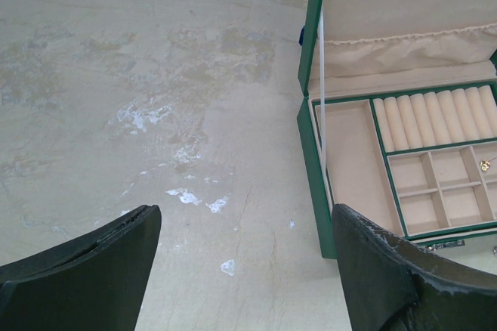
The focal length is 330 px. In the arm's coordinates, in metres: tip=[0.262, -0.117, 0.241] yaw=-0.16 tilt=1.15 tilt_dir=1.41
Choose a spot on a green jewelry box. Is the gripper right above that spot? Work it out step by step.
Green jewelry box: pixel (422, 161)
Spot straight below the gripper: (248, 243)
Offset right in the image ≈ 0.184 m
Offset up in the image ≈ 0.082 m
Image right, in the arm's axes = (cos(yaw), sin(yaw)) = (cos(-0.16), sin(-0.16)) = (0.987, -0.159)
Image up, in the arm's axes = (-sin(yaw), cos(yaw)) = (0.159, 0.987)
Move = offset right × image right + offset up × image up = 0.184 × (0.987, -0.159) + 0.082 × (0.159, 0.987) = (0.195, 0.052) m
Goal = tip + move = (0.262, -0.117) + (0.195, 0.052) = (0.457, -0.065) m
Distance to move = √(0.195² + 0.052²) = 0.202 m
Lined up (within 0.02 m)? 0.202 ≥ 0.02, so no
